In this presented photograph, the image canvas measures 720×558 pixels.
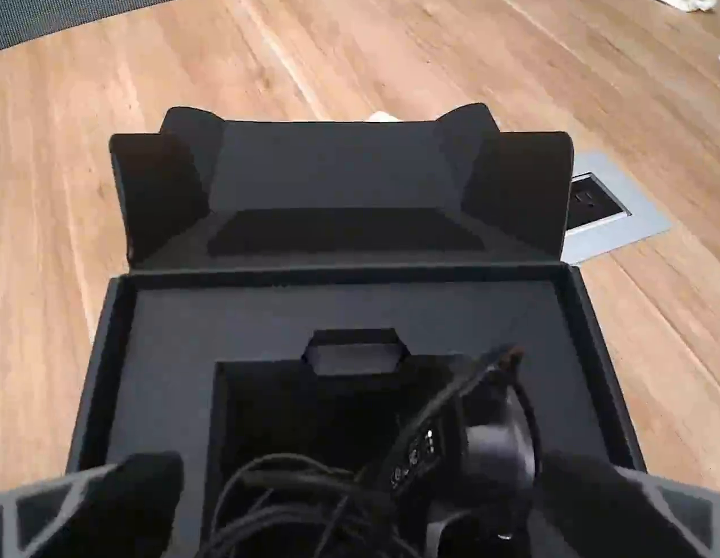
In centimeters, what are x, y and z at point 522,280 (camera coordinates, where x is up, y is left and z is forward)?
(0.0, -8.1, 27.4)

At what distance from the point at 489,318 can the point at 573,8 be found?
72.2 centimetres

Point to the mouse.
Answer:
(480, 455)

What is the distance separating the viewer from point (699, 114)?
638 millimetres

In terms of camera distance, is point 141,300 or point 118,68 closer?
point 141,300

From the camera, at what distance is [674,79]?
68.6 centimetres

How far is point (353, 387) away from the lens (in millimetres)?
254

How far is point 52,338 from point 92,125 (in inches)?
10.50

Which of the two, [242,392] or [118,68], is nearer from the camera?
[242,392]

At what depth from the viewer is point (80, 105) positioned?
58.9cm

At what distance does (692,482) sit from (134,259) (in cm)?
38.4

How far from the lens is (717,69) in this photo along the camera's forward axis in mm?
716

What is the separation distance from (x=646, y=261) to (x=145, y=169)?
41.9 cm

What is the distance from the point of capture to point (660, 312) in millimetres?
448

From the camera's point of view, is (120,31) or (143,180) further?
(120,31)

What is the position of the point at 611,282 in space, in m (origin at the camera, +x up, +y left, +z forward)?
(-0.001, -0.216, 0.466)

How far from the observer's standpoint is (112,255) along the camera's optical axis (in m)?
0.461

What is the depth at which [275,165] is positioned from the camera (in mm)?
518
